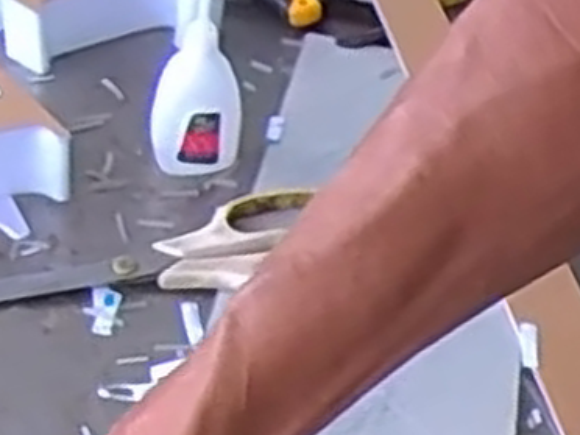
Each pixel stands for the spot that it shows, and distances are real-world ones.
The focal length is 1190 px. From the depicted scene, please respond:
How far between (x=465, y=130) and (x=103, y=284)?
25.2 centimetres

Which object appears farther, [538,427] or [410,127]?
[538,427]

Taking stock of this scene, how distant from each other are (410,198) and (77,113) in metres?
0.343

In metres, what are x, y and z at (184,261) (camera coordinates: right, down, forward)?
(-0.048, 0.020, 0.545)

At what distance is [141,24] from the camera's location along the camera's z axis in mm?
698

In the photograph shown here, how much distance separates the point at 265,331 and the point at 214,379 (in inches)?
0.76

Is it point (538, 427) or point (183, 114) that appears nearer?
point (538, 427)

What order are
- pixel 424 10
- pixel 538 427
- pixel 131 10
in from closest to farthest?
1. pixel 538 427
2. pixel 131 10
3. pixel 424 10

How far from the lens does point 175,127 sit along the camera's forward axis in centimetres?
59.4

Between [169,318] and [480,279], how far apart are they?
0.711 feet

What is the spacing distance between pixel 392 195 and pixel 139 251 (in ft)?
0.798

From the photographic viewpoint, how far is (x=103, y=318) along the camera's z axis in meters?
0.527

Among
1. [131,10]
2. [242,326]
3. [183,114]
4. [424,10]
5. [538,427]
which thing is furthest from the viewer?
[424,10]

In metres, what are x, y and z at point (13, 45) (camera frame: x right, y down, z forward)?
(-0.154, -0.095, 0.661)

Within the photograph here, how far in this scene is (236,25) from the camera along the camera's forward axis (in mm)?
712

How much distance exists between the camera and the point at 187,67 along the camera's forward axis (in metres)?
0.582

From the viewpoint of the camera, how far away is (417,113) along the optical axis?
0.341 meters

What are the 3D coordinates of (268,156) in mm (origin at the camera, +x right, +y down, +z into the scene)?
(-11, -32, 623)

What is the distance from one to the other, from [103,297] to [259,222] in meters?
0.087

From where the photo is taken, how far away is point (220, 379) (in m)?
0.319

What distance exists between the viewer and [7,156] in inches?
22.05

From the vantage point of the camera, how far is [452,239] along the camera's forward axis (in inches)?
13.21

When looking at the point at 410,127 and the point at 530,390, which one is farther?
the point at 530,390
